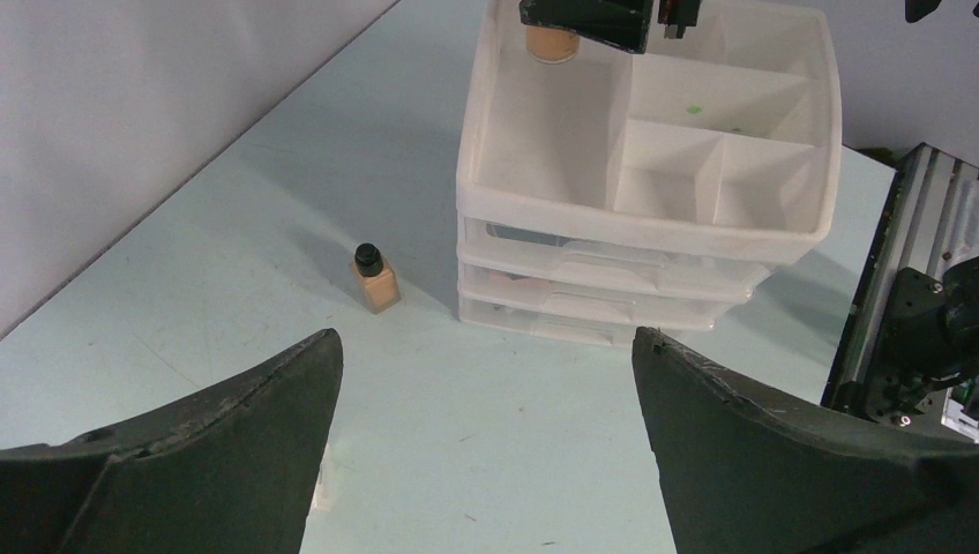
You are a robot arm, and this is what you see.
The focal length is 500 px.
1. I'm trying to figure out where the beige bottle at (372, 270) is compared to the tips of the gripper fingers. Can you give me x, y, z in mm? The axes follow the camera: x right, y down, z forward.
-105, -25, 293
